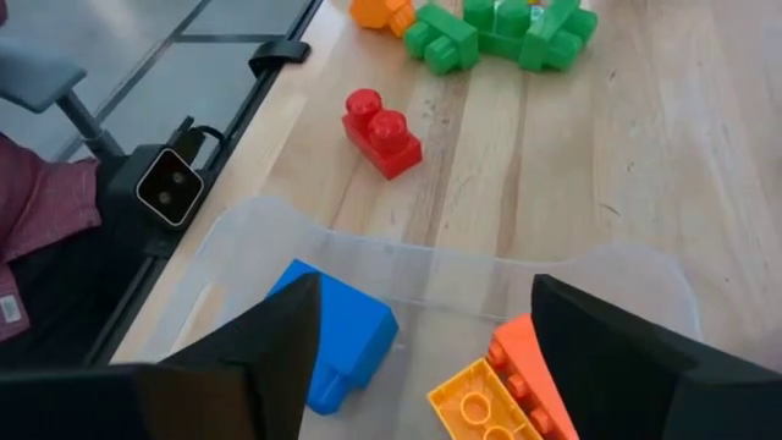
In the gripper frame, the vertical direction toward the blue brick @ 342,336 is down.
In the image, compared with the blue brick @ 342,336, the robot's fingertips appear higher.
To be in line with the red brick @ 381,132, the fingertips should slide 0.7 in left.
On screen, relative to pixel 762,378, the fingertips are higher.
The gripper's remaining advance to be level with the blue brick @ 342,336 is 2.5 in.
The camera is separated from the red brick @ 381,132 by 10.4 in.
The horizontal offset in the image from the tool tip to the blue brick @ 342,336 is 1.4 in left.
